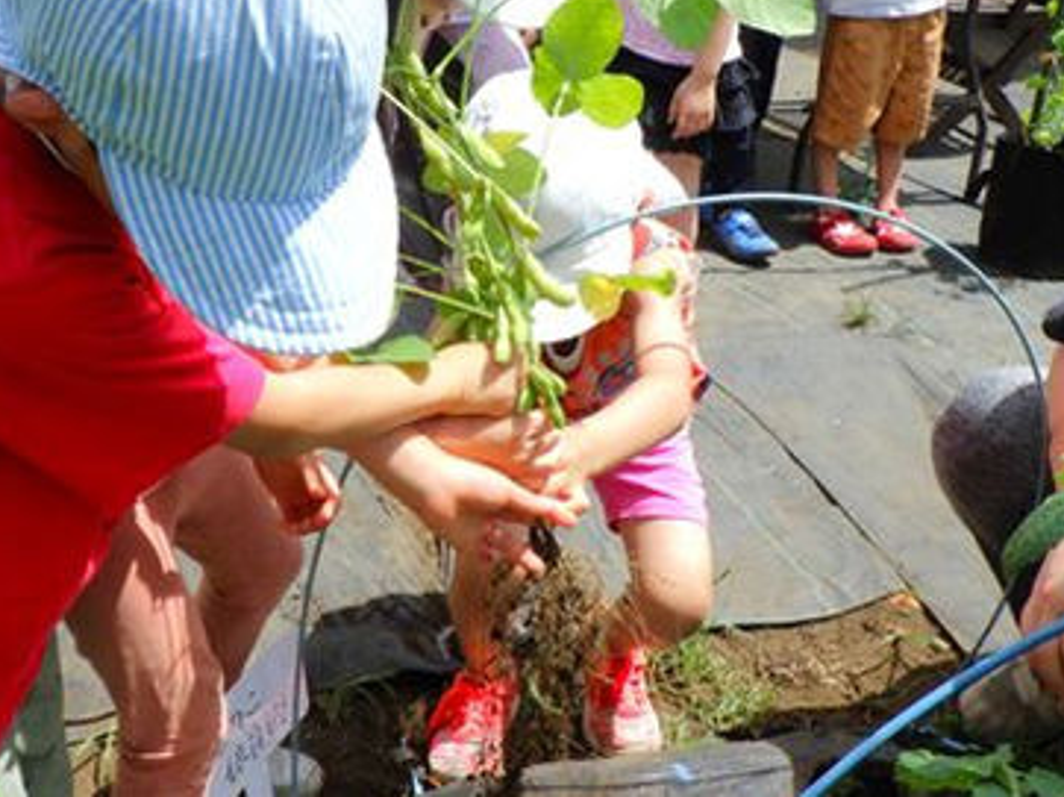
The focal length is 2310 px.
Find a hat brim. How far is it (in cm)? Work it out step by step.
Location: (271, 254)
Opposite edges: (127, 227), (395, 277)
Size in the image = sqrt((395 - 127)^2 + (277 - 227)^2) = 273 px
Actual size ≈ 17.0 cm
Depth = focal length * actual size / size in the image = 2310 * 17.0 / 273 = 143.8 cm
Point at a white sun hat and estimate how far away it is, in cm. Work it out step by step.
Location: (574, 192)
Opposite edges: (527, 72), (595, 322)
Size in the image = sqrt((595 - 527)^2 + (322 - 72)^2) = 259 px
Actual size ≈ 21.8 cm
Depth = focal length * actual size / size in the image = 2310 * 21.8 / 259 = 194.4 cm
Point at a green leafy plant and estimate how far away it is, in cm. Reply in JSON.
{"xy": [562, 74], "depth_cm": 166.0}
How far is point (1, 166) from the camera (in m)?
1.53
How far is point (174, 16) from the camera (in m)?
1.38
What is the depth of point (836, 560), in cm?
277.9
